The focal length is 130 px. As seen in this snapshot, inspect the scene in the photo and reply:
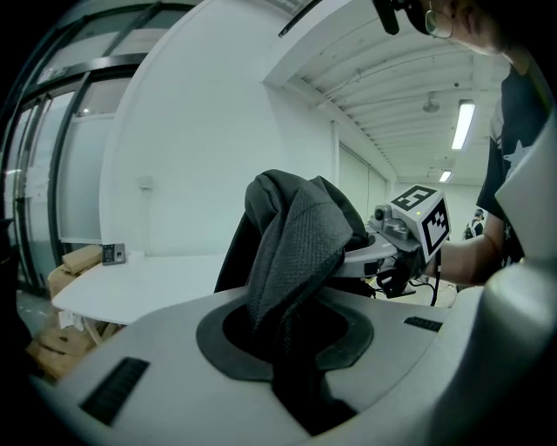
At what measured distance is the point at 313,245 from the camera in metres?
0.081

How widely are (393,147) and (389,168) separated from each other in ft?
4.476

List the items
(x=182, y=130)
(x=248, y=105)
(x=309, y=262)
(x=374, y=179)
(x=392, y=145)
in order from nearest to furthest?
(x=309, y=262)
(x=182, y=130)
(x=248, y=105)
(x=392, y=145)
(x=374, y=179)

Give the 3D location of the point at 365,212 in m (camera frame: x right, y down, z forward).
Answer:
(2.117, -0.249, 2.879)

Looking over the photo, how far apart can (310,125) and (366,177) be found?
7.354 feet

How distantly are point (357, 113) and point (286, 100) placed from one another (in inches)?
49.82

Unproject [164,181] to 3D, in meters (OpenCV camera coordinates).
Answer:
(-0.810, -0.286, 0.726)

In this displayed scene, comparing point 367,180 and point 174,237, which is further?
point 367,180

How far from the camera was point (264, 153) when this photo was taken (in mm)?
1132

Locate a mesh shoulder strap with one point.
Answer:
(291, 260)

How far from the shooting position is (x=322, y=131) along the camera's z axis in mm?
1548

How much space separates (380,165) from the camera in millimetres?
3029

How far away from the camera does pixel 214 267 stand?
0.900m

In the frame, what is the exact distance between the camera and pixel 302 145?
4.506 feet

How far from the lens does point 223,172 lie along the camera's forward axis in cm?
95.8

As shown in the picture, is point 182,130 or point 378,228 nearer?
point 378,228

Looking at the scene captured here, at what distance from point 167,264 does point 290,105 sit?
1.915m

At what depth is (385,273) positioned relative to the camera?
0.159m
